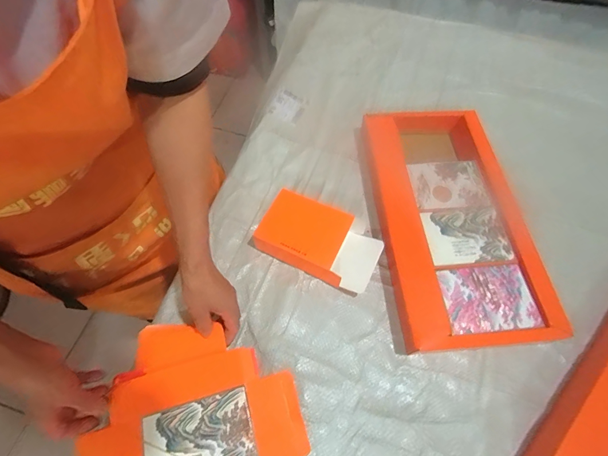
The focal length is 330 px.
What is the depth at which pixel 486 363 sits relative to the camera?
0.48 metres

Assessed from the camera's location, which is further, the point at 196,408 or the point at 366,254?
the point at 366,254

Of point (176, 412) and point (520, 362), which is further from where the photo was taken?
point (520, 362)

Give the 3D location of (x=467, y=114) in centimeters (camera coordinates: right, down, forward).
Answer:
(31.5, -21.9, 64.5)

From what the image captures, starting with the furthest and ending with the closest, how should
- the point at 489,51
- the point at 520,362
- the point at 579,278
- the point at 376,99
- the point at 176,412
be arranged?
1. the point at 489,51
2. the point at 376,99
3. the point at 579,278
4. the point at 520,362
5. the point at 176,412

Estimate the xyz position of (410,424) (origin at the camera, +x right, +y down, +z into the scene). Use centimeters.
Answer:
(13.9, 25.8, 43.9)

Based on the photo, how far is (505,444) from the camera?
1.412 feet

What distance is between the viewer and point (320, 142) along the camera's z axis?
675 millimetres

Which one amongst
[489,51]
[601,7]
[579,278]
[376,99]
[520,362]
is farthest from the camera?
[601,7]

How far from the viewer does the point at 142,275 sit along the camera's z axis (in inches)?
23.74

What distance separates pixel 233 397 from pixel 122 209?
27.8cm

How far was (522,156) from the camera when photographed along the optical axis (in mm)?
679

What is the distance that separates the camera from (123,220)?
0.45 metres

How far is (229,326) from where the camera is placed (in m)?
0.44

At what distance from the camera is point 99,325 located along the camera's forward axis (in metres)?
1.18

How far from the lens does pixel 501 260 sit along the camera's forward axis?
0.50m

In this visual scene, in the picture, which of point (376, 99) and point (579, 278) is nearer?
point (579, 278)

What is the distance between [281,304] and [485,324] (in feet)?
0.94

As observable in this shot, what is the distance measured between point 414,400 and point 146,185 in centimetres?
45.9

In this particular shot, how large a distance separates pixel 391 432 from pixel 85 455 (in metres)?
0.37

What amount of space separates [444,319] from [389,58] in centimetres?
61.8

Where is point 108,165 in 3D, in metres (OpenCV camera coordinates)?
(-0.212, -0.067, 0.363)

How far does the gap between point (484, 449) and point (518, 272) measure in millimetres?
242
